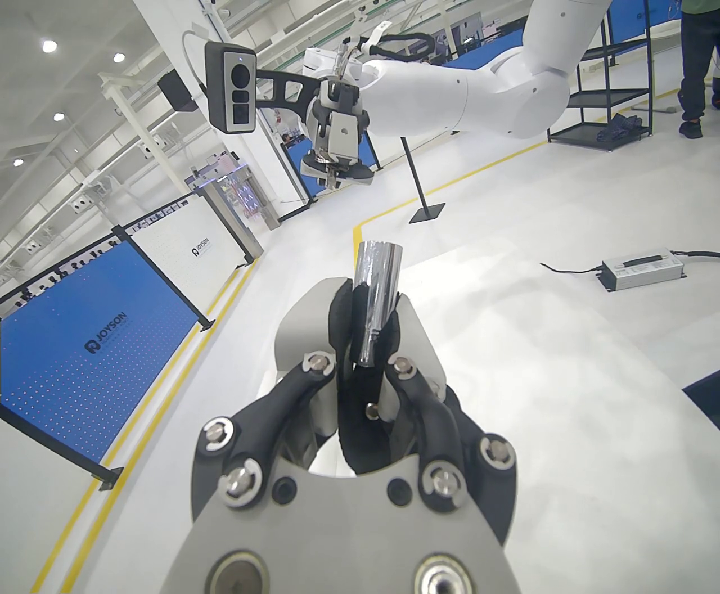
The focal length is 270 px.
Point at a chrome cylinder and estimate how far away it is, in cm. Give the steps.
Location: (378, 259)
Endpoints: (366, 367), (381, 241)
Size in the image = √((381 - 366)² + (367 - 241)²) = 127 px
Actual size ≈ 5.1 cm
Distance = focal length × actual size / size in the image = 270 × 5.1 / 127 = 10.8 cm
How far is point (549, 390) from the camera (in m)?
0.34
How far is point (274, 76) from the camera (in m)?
0.26
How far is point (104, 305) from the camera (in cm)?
189.8
